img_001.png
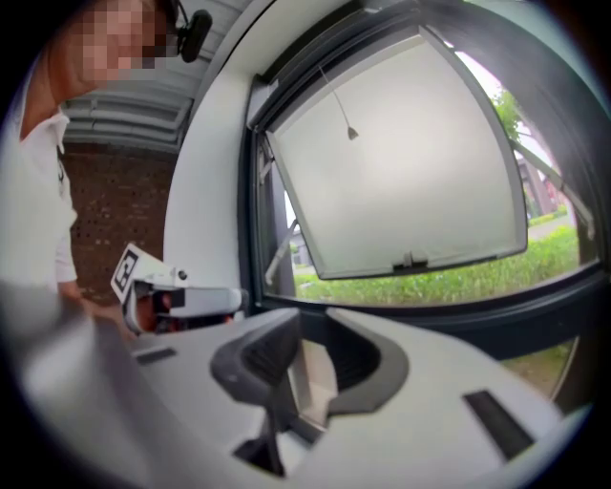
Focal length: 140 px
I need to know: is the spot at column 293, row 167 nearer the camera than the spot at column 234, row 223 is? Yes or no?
No.
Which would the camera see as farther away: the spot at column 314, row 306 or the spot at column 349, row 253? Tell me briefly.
It's the spot at column 349, row 253.
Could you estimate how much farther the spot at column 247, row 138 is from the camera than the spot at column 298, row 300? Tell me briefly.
My estimate is 20.9 cm.
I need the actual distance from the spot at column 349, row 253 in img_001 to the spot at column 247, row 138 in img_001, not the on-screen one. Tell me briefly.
That's roughly 70.2 cm.
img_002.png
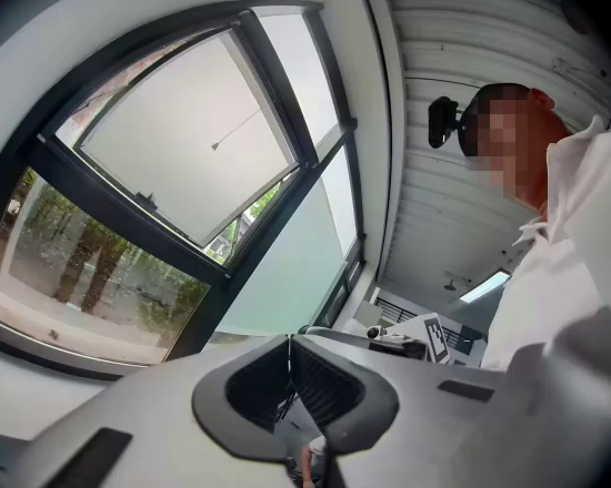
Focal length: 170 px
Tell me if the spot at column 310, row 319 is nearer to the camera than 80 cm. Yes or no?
No.
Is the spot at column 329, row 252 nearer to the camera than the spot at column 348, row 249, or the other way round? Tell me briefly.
The spot at column 329, row 252.
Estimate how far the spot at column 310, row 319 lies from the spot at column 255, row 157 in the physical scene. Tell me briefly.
Around 195.9 cm, point to point.
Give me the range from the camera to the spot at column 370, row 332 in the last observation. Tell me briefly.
It's roughly 20.8 cm from the lens.
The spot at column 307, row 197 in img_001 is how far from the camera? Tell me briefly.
Roughly 63.8 cm from the viewpoint.
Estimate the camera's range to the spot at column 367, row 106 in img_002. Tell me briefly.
That's 110.1 cm.
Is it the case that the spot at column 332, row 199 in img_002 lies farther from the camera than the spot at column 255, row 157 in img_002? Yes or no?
Yes.
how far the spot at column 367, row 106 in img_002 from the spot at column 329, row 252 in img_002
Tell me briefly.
About 140.5 cm, straight-line.
